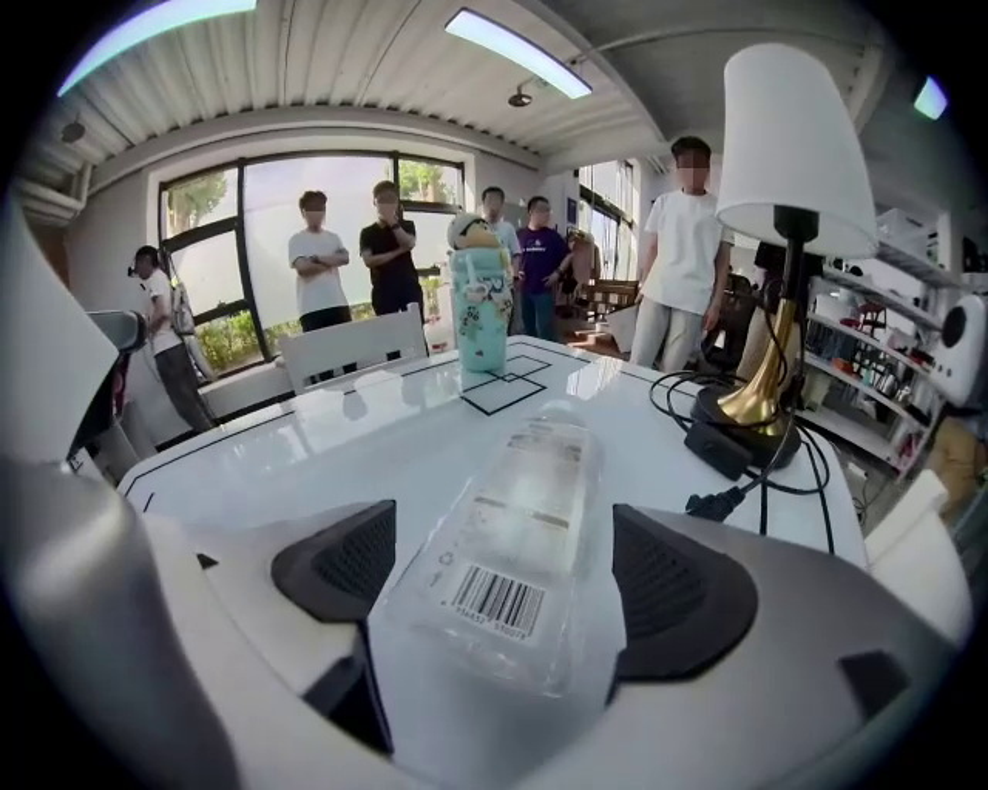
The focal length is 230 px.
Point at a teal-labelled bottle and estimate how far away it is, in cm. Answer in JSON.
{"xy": [482, 272], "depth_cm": 27.2}
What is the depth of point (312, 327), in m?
1.412
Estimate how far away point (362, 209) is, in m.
2.070
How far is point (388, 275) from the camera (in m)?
1.559
